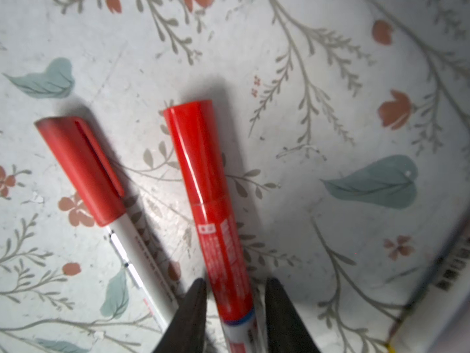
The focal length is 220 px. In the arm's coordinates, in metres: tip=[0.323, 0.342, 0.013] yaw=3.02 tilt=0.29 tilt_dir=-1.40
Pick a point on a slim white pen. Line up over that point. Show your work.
Slim white pen: at (134, 272)
Where the gripper would land: (234, 291)
Error right in the picture ≈ -0.038 m
Error up in the picture ≈ 0.013 m
Picture right, in the arm's axes = (cos(yaw), sin(yaw)) = (cos(3.02), sin(3.02)) = (-0.993, 0.121)
Picture up, in the arm's axes = (-sin(yaw), cos(yaw)) = (-0.121, -0.993)
Move = error right * picture right + error up * picture up = -0.038 * (-0.993, 0.121) + 0.013 * (-0.121, -0.993) = (0.036, -0.018) m
Target = tip + move = (0.323, 0.342) + (0.036, -0.018) = (0.359, 0.324) m
Distance to move = sqrt(0.036^2 + (-0.018)^2) = 0.040 m
Lined up before the move (within 0.02 m)? 0.040 >= 0.02, so no
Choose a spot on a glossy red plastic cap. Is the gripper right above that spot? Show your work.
Glossy red plastic cap: at (193, 150)
Where the gripper would land: (234, 291)
Error right in the picture ≈ -0.012 m
Error up in the picture ≈ 0.058 m
Picture right, in the arm's axes = (cos(yaw), sin(yaw)) = (cos(3.02), sin(3.02)) = (-0.993, 0.121)
Picture up, in the arm's axes = (-sin(yaw), cos(yaw)) = (-0.121, -0.993)
Move = error right * picture right + error up * picture up = -0.012 * (-0.993, 0.121) + 0.058 * (-0.121, -0.993) = (0.005, -0.059) m
Target = tip + move = (0.323, 0.342) + (0.005, -0.059) = (0.328, 0.283) m
Distance to move = sqrt(0.005^2 + (-0.059)^2) = 0.059 m
Lined up (within 0.02 m)? 0.059 >= 0.02, so no
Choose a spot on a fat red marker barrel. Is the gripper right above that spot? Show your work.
Fat red marker barrel: at (226, 252)
Where the gripper would land: (234, 291)
Error right in the picture ≈ -0.002 m
Error up in the picture ≈ 0.023 m
Picture right, in the arm's axes = (cos(yaw), sin(yaw)) = (cos(3.02), sin(3.02)) = (-0.993, 0.121)
Picture up, in the arm's axes = (-sin(yaw), cos(yaw)) = (-0.121, -0.993)
Move = error right * picture right + error up * picture up = -0.002 * (-0.993, 0.121) + 0.023 * (-0.121, -0.993) = (-0.001, -0.023) m
Target = tip + move = (0.323, 0.342) + (-0.001, -0.023) = (0.322, 0.319) m
Distance to move = sqrt((-0.001)^2 + (-0.023)^2) = 0.023 m
Lined up (within 0.02 m)? 0.023 >= 0.02, so no
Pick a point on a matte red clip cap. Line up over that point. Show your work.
Matte red clip cap: at (79, 167)
Where the gripper would land: (234, 291)
Error right in the picture ≈ -0.054 m
Error up in the picture ≈ 0.052 m
Picture right, in the arm's axes = (cos(yaw), sin(yaw)) = (cos(3.02), sin(3.02)) = (-0.993, 0.121)
Picture up, in the arm's axes = (-sin(yaw), cos(yaw)) = (-0.121, -0.993)
Move = error right * picture right + error up * picture up = -0.054 * (-0.993, 0.121) + 0.052 * (-0.121, -0.993) = (0.047, -0.058) m
Target = tip + move = (0.323, 0.342) + (0.047, -0.058) = (0.370, 0.284) m
Distance to move = sqrt(0.047^2 + (-0.058)^2) = 0.075 m
Lined up before the move (within 0.02 m)? 0.075 >= 0.02, so no
